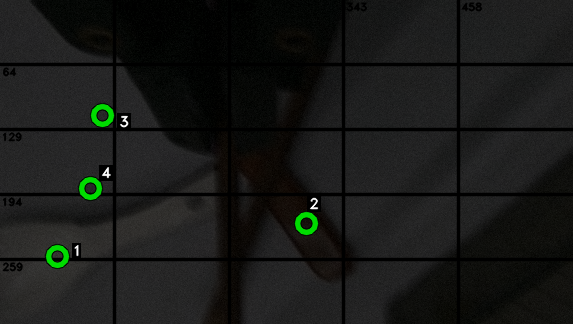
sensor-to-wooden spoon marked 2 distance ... 7 inches
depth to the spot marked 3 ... 6 inches
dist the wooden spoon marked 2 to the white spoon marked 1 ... 4 inches
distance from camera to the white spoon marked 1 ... 7 inches
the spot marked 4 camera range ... 7 inches
